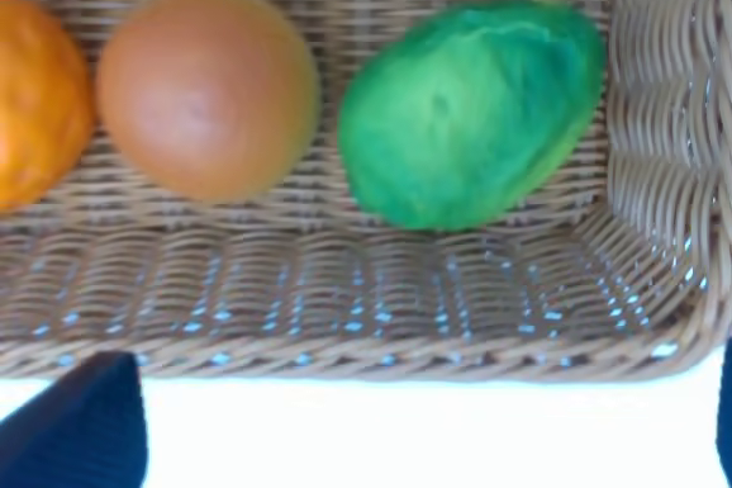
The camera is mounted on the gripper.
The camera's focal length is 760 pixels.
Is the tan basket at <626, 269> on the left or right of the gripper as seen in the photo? right
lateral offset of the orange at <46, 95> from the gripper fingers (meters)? left: 0.112 m
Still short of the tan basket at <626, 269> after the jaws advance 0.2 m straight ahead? nope
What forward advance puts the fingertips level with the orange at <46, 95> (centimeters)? about 12.7 cm
